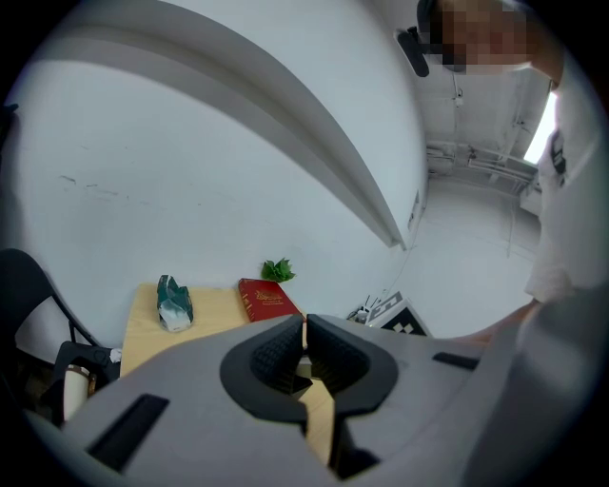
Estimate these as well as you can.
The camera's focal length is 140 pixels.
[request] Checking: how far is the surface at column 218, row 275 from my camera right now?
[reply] approx. 50.7 centimeters
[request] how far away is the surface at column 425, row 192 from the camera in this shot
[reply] approx. 220.1 centimeters
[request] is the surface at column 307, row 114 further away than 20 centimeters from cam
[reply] yes
